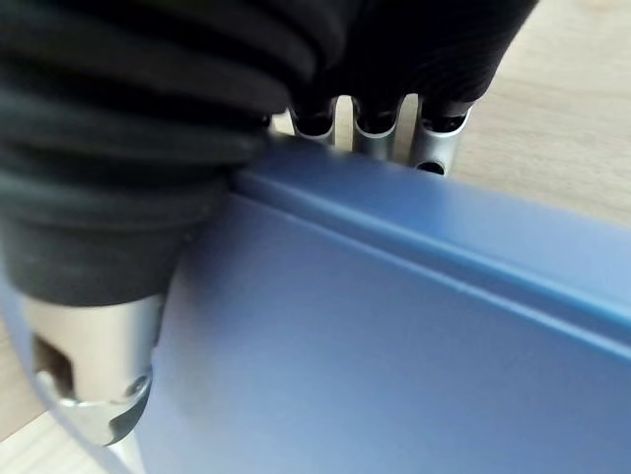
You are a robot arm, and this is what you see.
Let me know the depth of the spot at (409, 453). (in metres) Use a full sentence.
The range from the camera to the spot at (409, 453) is 0.069 m.
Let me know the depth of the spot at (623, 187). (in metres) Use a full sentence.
The range from the camera to the spot at (623, 187) is 0.134 m.
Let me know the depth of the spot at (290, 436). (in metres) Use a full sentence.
The range from the camera to the spot at (290, 436) is 0.093 m.
